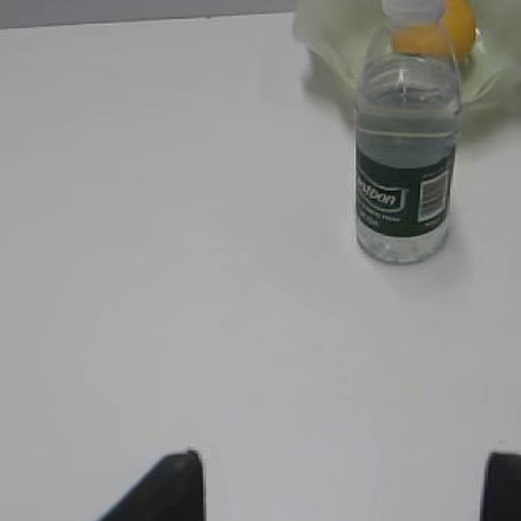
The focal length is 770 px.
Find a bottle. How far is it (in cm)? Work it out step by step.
Location: (408, 88)
Opposite edges: (356, 110), (458, 110)
Span in the image = 458 - 356 = 102 px
True span ≈ 5.4 cm
Depth = focal length · true span / span in the image = 770 · 5.4 / 102 = 40.8 cm
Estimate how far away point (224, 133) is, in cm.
57.7
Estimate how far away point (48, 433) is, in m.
0.41
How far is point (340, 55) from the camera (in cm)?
61.9
